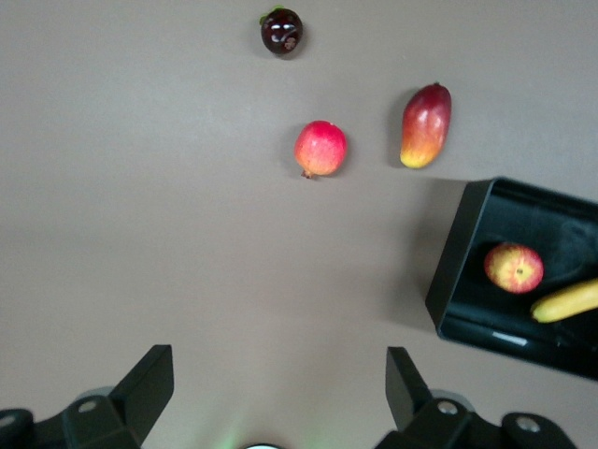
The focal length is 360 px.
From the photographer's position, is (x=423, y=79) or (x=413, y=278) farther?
(x=413, y=278)

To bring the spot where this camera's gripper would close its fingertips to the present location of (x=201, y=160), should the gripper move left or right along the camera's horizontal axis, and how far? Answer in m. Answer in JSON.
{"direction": "left", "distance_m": 0.156}

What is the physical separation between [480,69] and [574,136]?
0.179m

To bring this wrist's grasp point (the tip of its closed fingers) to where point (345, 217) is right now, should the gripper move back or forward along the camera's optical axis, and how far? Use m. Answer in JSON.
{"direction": "forward", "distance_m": 0.434}

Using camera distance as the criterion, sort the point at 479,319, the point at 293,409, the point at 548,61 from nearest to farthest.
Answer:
the point at 548,61
the point at 479,319
the point at 293,409

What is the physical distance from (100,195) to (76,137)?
0.341 feet

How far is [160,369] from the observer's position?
0.138 metres

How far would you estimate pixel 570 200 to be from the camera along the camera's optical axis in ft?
1.587

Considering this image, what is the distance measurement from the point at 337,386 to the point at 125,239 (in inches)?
18.07

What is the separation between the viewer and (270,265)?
62.1 cm

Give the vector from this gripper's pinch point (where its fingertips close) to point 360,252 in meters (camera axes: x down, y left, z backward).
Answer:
(-0.023, -0.108, -0.443)

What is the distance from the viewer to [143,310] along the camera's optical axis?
2.136 feet

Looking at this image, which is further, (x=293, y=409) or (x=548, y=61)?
(x=293, y=409)

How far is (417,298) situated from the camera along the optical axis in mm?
618

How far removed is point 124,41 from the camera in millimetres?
570

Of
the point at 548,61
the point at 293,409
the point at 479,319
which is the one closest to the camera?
the point at 548,61

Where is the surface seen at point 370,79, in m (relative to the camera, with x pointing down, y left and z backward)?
(-0.231, -0.106, -0.557)

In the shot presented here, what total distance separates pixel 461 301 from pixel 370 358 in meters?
0.185

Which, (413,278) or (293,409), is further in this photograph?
(293,409)

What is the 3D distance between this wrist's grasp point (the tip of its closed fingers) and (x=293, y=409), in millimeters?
572

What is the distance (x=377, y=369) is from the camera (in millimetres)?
644

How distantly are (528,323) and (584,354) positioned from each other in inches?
3.92

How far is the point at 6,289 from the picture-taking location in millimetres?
658

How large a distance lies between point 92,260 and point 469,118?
678 millimetres

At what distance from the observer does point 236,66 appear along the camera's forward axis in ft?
1.859

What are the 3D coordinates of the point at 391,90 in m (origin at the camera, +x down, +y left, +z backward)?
(-0.214, -0.138, -0.558)

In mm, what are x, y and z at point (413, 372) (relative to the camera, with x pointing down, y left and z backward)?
(50, -39, -125)
